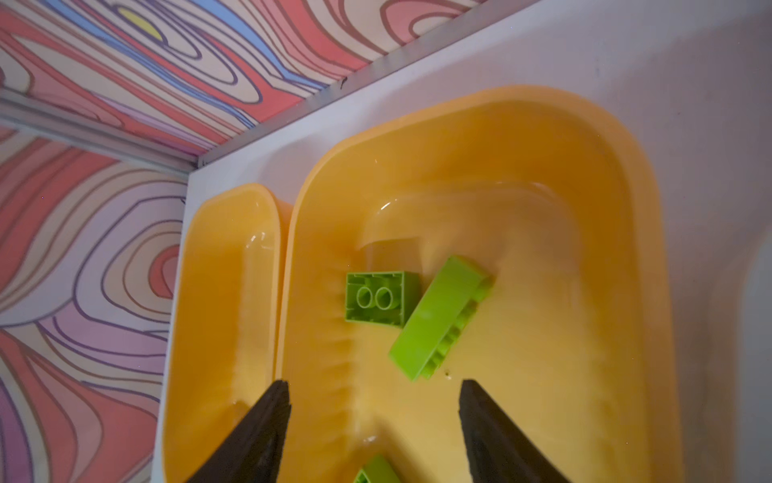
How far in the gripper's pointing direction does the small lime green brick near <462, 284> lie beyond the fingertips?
4.8 cm.
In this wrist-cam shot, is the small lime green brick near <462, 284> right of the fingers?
Yes.
